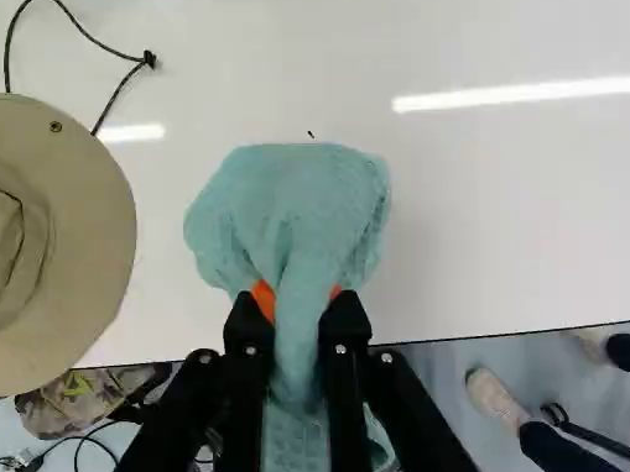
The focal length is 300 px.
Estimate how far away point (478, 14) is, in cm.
30.4
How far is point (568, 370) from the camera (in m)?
0.982
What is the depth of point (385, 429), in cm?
11.4
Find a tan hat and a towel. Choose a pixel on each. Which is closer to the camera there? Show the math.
Tan hat: pixel (11, 219), depth ~ 27.1 cm
Towel: pixel (289, 214), depth ~ 12.9 cm
Compare the depths: 12.9 < 27.1
Closer to the camera: towel
